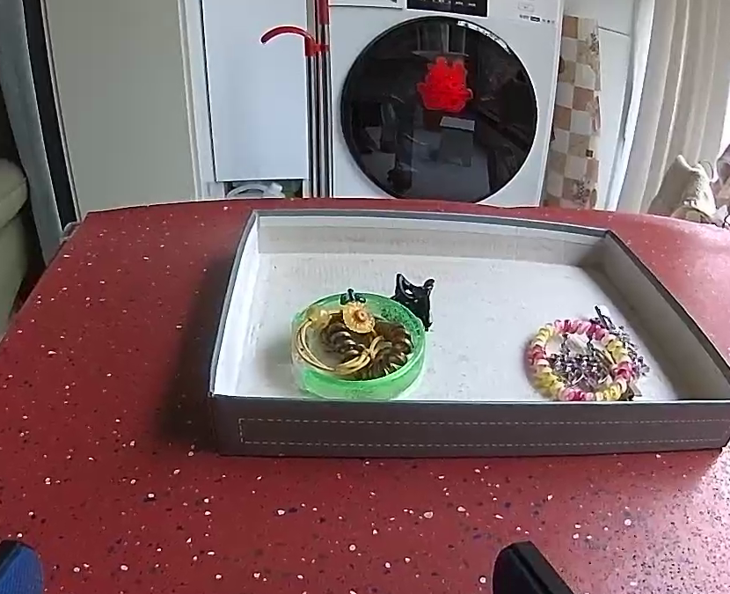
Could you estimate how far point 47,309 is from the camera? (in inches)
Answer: Around 13.3 inches.
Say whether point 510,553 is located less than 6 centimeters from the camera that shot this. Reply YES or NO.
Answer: NO
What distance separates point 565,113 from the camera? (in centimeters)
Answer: It's roughly 135.3 centimeters from the lens.
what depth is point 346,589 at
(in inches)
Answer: 7.2 inches from the camera.
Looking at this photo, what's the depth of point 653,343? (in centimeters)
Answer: Around 33.7 centimeters.
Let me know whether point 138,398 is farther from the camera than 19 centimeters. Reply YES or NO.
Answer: YES
